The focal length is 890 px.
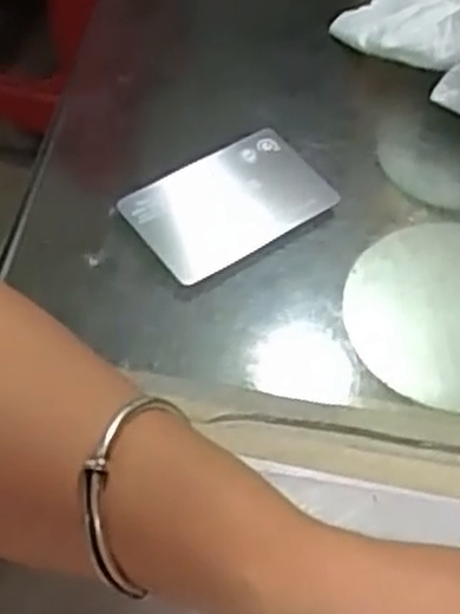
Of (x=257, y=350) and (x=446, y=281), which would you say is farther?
(x=446, y=281)

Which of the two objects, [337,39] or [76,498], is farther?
[337,39]

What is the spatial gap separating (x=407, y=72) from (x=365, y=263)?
10.6 centimetres

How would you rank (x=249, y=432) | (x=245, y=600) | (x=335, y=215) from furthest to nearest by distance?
(x=335, y=215), (x=249, y=432), (x=245, y=600)

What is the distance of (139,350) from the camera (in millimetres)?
349

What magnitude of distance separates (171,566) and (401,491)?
0.10m

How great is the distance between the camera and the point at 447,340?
1.222ft

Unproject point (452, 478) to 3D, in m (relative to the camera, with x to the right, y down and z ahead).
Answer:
(0.079, 0.061, 0.319)

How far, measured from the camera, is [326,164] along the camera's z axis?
401 millimetres

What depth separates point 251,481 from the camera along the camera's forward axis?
0.26 meters

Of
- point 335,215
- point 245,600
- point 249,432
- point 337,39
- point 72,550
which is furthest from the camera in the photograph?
point 337,39

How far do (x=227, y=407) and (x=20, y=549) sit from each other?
9.3 centimetres

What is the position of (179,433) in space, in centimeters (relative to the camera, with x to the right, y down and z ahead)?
(-1.5, 3.8, 26.7)

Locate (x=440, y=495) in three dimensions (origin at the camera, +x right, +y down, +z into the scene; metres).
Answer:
(0.074, 0.067, 0.317)

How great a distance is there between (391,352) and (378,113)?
12.9 centimetres

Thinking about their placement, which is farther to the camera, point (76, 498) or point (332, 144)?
point (332, 144)

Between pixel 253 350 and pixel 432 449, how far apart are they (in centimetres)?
7.6

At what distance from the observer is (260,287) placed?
0.36 metres

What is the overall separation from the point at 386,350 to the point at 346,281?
0.118 ft

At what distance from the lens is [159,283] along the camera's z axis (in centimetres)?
36.6

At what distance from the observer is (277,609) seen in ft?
0.79

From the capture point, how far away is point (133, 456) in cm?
25.9

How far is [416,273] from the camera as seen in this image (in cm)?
39.4
